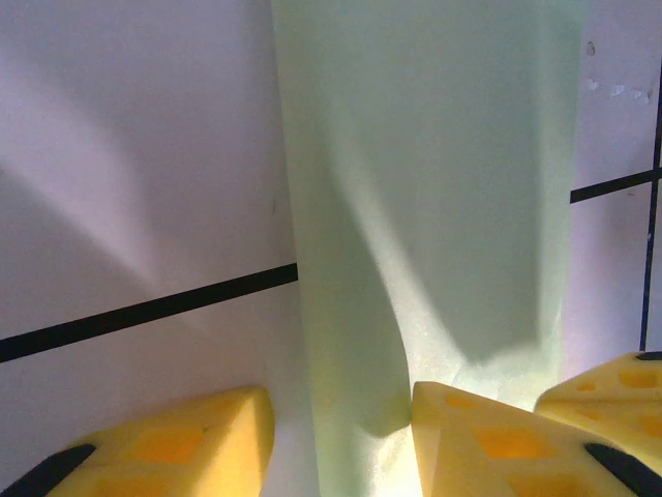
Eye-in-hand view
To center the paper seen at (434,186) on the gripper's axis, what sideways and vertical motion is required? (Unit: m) right: 0.024, up: 0.042
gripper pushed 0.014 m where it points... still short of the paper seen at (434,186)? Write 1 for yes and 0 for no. 1
